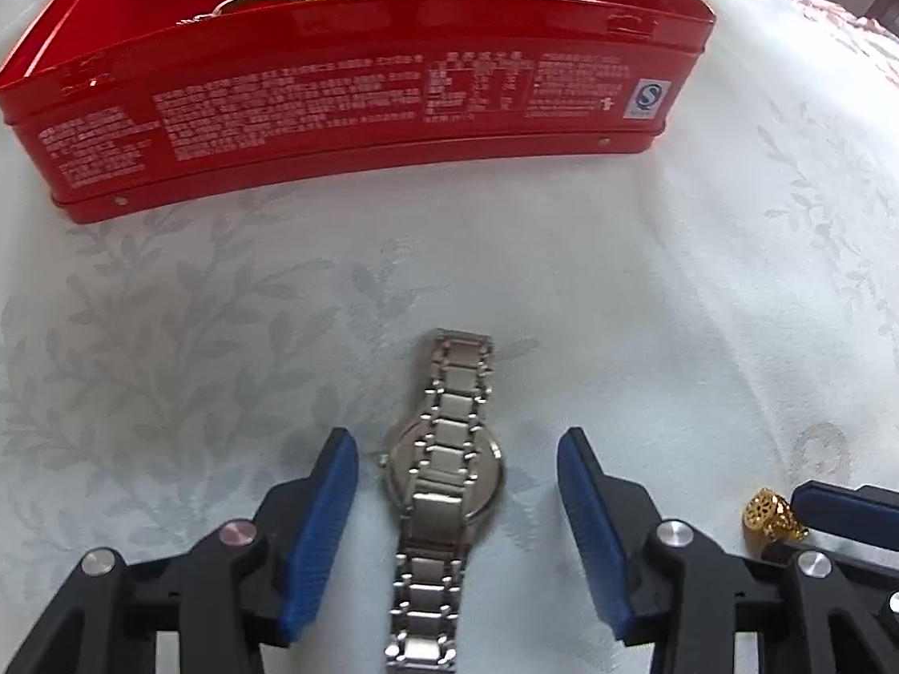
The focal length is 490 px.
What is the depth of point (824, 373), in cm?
15.2
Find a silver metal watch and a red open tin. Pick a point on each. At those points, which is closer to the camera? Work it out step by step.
Silver metal watch: pixel (443, 502), depth ≈ 11.5 cm
Red open tin: pixel (376, 115), depth ≈ 14.5 cm
Compare the depths: 11.5 < 14.5
Closer to the camera: silver metal watch
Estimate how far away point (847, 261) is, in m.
0.182
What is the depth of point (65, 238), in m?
0.139
